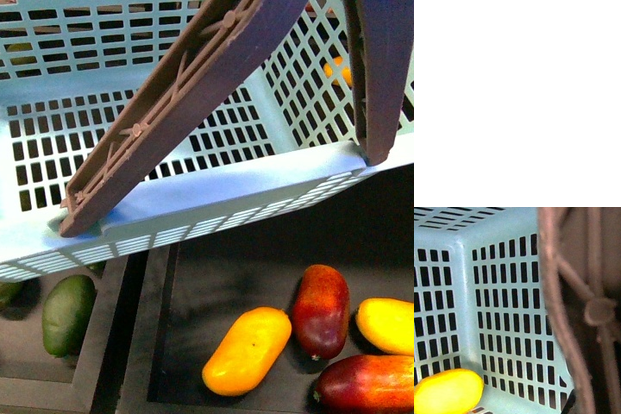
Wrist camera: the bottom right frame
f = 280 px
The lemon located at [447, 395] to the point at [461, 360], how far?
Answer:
6 centimeters
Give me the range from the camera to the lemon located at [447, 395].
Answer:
30 centimeters
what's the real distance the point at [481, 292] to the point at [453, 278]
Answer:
4 centimeters
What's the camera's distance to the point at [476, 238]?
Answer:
33 centimeters
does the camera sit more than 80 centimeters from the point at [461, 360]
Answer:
no
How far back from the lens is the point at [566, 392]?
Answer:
28 centimeters
